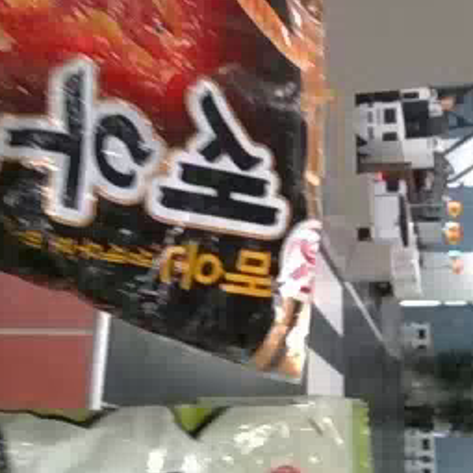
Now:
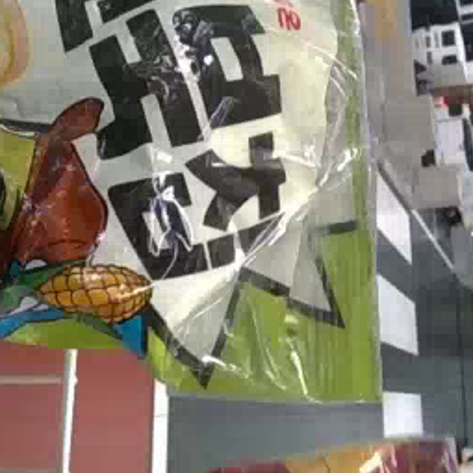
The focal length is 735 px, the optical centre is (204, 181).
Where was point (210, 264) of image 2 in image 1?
out of view
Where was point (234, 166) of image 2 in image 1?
out of view
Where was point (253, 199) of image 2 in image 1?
out of view
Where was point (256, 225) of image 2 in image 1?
out of view
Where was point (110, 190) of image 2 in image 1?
out of view
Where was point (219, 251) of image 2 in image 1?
out of view
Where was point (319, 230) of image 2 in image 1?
out of view
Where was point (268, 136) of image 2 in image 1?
out of view
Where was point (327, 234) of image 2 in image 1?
out of view
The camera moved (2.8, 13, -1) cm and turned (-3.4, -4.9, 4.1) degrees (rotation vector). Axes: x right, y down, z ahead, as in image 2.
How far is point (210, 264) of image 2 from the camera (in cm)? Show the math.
Same point in image 1: out of view, so can't triangulate
Depth by eye ≈ 18.3 cm
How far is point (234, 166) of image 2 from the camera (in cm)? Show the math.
Same point in image 1: out of view, so can't triangulate
Depth by eye ≈ 18.0 cm
